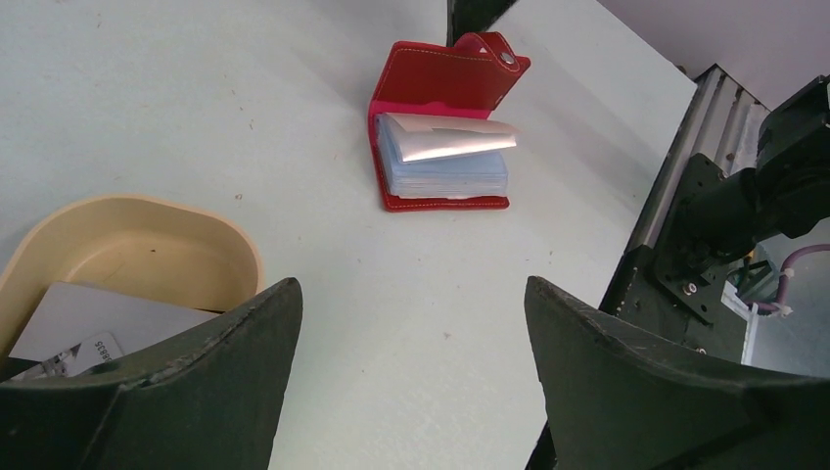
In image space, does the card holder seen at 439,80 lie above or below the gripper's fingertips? above
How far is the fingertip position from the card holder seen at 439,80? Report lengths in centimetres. 19.5
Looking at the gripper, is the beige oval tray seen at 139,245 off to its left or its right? left
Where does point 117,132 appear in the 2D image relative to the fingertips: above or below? above
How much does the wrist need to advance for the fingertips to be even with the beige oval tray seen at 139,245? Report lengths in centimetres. 6.1
